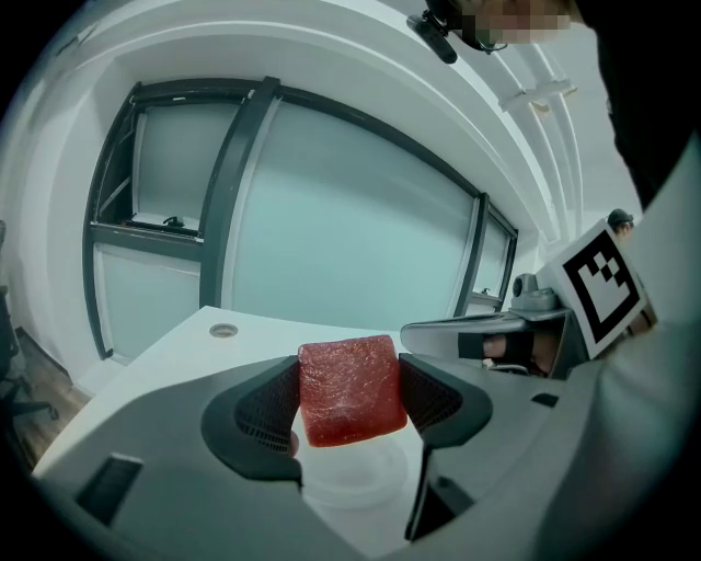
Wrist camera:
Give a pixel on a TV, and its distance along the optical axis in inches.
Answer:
TV not found.
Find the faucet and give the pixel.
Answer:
Not in view.
